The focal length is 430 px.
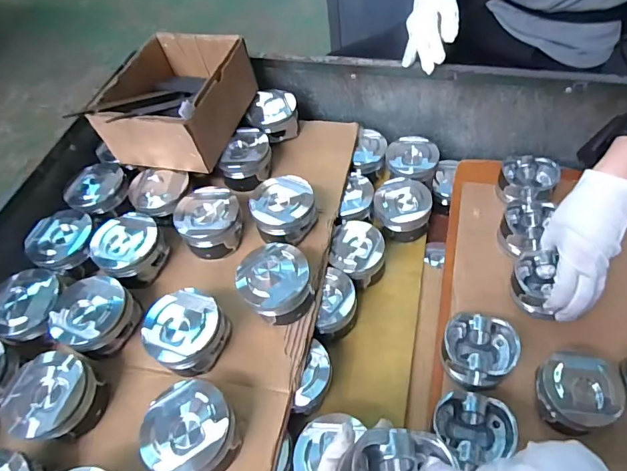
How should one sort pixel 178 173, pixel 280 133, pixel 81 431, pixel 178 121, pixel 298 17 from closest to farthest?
pixel 81 431 → pixel 178 121 → pixel 178 173 → pixel 280 133 → pixel 298 17

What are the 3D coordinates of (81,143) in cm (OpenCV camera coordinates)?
(-35.3, -14.2, 69.2)

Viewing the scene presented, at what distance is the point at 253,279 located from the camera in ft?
1.648

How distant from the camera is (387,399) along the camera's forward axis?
0.516 m

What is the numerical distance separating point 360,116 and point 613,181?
1.360ft

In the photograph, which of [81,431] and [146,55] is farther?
[146,55]

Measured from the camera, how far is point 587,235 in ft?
1.531

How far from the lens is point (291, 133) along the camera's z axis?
706mm

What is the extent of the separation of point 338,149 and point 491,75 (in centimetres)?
25.6

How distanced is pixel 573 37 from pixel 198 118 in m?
0.618

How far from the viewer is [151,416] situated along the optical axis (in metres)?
0.433

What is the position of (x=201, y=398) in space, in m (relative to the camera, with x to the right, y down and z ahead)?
(-0.108, 0.160, 0.438)

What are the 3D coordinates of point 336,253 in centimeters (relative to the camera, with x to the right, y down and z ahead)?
(3.3, 2.4, 59.7)

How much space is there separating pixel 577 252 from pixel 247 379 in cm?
40.2

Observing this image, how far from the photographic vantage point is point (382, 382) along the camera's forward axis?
1.743 feet

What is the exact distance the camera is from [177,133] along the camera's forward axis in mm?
553

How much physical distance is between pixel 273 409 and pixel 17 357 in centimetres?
29.7

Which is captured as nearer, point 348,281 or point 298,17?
point 348,281

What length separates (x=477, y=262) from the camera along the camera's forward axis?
62.0cm

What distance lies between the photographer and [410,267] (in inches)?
24.42

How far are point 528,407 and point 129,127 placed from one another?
0.604 metres

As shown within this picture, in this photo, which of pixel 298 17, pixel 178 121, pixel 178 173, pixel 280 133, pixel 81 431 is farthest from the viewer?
pixel 298 17

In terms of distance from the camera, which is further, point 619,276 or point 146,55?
point 146,55
